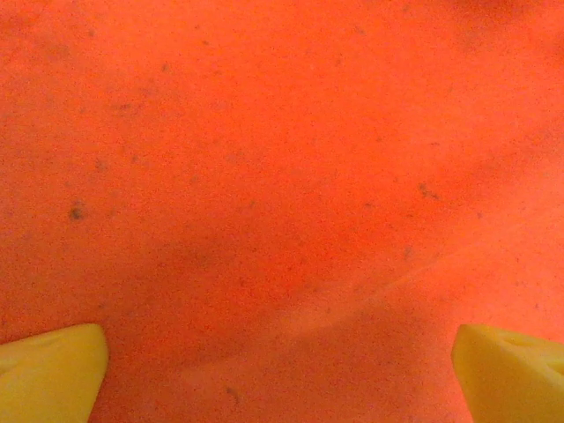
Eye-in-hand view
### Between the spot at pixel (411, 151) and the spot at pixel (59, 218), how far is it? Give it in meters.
0.114 m

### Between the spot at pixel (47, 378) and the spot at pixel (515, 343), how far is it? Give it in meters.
0.102 m

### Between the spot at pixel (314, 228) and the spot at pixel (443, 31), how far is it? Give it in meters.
0.092 m

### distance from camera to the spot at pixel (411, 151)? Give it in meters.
0.124 m

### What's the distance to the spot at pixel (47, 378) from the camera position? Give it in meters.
0.071 m

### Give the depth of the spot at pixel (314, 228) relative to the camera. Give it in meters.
0.113 m

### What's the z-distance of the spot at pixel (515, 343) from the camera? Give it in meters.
0.078 m

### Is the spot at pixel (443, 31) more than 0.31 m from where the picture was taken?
no

